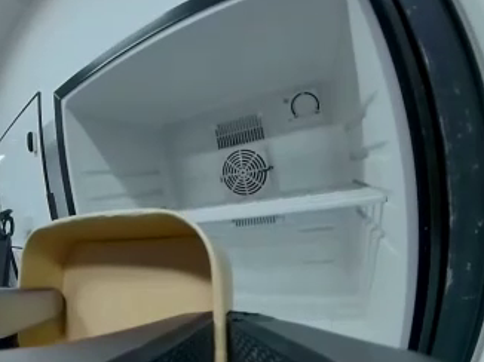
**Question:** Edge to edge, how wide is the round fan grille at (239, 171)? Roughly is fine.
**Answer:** about 8 centimeters

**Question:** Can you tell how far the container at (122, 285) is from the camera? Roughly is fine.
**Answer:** about 15 centimeters

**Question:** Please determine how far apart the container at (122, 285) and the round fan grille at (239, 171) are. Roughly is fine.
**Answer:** about 29 centimeters

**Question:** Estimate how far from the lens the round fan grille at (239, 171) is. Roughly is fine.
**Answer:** about 40 centimeters

